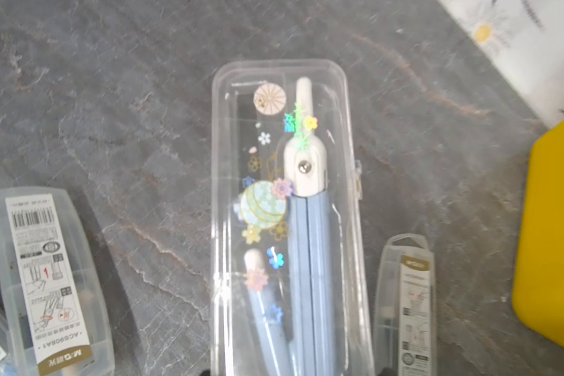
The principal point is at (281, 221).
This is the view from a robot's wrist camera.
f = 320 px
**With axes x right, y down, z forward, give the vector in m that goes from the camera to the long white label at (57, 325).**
(-0.138, 0.061, 0.185)

